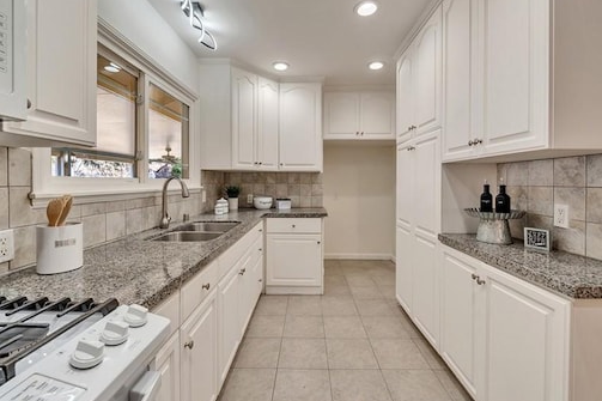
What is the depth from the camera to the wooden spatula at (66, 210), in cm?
104.2
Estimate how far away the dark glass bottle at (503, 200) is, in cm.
156.3
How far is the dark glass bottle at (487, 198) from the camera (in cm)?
165.7
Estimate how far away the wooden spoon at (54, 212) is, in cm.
102.0
